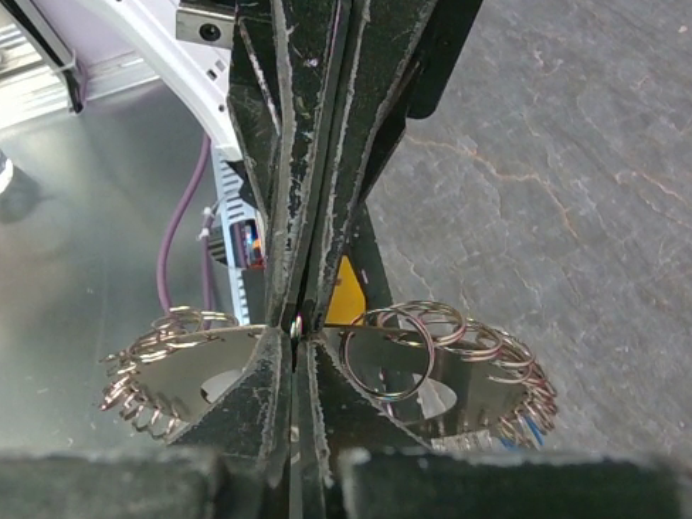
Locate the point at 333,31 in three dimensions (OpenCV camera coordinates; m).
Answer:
(-0.002, -0.044, 0.119)

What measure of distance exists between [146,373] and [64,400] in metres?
0.498

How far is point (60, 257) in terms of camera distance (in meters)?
0.672

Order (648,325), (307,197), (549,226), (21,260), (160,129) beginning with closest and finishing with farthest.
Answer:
1. (307,197)
2. (648,325)
3. (549,226)
4. (21,260)
5. (160,129)

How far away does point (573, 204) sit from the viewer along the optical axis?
1.993ft

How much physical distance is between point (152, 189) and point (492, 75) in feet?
1.325

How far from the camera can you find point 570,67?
0.679m

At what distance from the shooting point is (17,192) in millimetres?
724

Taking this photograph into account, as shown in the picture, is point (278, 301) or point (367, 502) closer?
point (367, 502)

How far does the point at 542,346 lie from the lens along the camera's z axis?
55.3 centimetres

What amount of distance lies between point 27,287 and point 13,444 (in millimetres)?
174

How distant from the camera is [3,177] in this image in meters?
0.718

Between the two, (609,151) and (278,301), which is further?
(609,151)

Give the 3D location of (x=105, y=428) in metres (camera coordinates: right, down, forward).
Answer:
(-0.234, 0.165, 0.576)

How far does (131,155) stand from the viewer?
2.362ft

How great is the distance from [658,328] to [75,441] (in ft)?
1.792

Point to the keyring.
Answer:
(187,380)

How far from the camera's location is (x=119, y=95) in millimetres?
766
